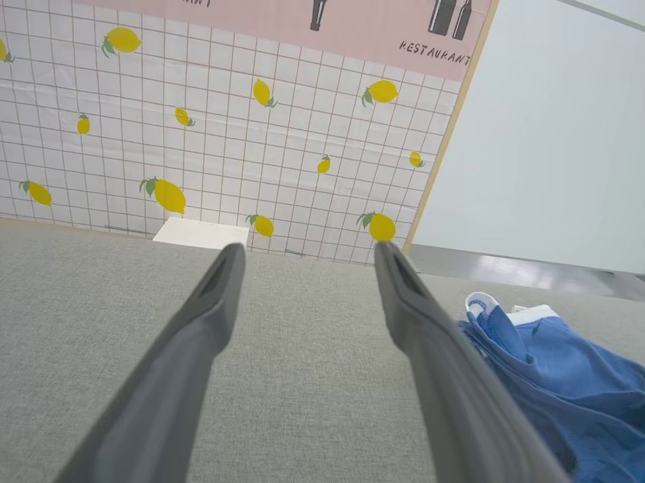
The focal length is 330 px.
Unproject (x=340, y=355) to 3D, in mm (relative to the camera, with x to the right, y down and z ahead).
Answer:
(14, 95, 277)

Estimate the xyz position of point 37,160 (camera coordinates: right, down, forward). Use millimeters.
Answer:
(-714, -203, 741)

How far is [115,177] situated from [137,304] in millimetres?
669

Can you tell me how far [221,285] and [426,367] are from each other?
0.053 m

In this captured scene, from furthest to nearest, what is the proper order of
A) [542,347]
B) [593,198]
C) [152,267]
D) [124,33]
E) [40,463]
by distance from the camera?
[593,198] → [124,33] → [152,267] → [542,347] → [40,463]

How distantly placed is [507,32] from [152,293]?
1.067 m

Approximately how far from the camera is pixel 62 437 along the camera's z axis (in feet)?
0.571

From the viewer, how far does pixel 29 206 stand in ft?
2.614

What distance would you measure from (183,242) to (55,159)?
0.389 m

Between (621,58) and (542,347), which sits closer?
(542,347)

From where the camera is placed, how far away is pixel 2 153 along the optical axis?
0.720m

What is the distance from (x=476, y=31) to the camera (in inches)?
29.00

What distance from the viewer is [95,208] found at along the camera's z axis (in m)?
0.822

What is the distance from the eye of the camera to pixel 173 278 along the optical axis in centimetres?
32.1

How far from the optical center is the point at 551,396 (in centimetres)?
21.5

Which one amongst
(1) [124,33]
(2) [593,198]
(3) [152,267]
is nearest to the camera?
(3) [152,267]

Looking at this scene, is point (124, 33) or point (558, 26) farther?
point (558, 26)

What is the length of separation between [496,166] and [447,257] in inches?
14.00

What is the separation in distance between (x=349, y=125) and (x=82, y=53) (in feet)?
2.041

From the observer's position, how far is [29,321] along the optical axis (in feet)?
0.776

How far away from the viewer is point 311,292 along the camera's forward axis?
1.160 feet

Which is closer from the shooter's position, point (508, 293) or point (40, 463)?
point (40, 463)

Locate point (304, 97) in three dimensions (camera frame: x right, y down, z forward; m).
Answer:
(-0.045, -0.340, 0.755)
